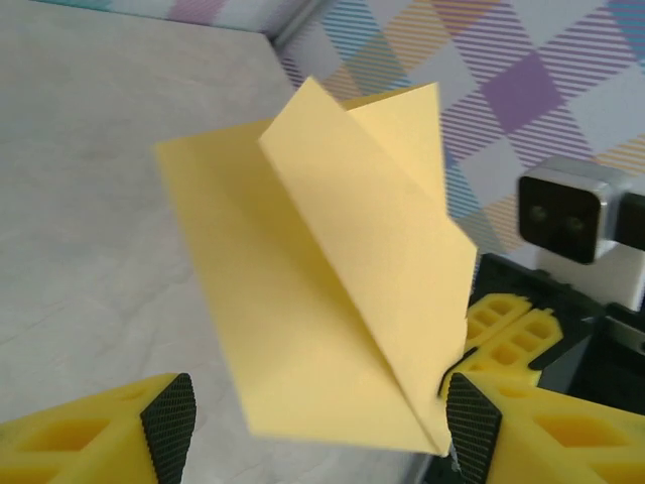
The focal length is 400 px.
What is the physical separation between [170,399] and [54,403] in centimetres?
29.3

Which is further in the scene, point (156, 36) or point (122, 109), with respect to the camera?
point (156, 36)

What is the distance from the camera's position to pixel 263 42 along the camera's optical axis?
70.4 cm

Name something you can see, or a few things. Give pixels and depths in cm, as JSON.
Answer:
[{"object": "paper plane", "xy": [333, 292], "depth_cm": 13.5}]

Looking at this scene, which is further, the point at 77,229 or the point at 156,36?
the point at 156,36

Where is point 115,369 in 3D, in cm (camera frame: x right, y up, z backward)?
(-17.3, -10.8, -33.8)

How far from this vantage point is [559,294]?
19.8 cm

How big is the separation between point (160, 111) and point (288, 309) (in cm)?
43.6

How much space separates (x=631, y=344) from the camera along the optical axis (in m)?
0.18

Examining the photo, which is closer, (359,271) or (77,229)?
(359,271)

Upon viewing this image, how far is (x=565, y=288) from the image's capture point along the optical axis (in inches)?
8.01

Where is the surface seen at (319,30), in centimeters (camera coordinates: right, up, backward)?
(0.6, 39.8, -73.6)

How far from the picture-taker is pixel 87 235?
1.194ft

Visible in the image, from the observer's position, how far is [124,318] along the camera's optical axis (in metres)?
0.36

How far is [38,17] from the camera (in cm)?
41.5

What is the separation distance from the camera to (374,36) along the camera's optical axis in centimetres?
68.7

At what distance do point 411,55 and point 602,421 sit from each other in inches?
27.68

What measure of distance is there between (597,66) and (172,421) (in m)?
0.69
